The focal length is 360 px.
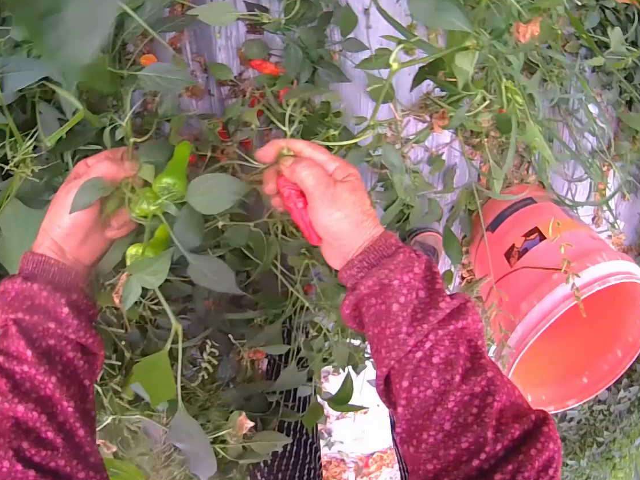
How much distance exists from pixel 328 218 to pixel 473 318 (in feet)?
0.466

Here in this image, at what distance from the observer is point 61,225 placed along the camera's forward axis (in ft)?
0.737

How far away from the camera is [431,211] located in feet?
1.818

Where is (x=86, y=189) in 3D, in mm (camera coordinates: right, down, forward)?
(-172, -41, 221)

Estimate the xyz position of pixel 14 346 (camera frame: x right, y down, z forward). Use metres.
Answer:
(-0.221, 0.077, 0.178)

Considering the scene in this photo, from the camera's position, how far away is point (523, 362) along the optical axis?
52.5 cm

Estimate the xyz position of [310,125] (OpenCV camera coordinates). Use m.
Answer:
(-0.009, -0.150, 0.448)

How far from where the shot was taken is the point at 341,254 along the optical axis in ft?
0.948

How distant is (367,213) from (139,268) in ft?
0.568

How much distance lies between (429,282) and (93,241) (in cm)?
28.6

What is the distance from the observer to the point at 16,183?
8.86 inches

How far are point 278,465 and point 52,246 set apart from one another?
385 mm

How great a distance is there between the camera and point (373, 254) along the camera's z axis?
10.71 inches

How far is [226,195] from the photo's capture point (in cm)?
22.9

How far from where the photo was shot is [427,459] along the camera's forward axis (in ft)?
0.703

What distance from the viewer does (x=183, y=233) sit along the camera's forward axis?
24.5 cm
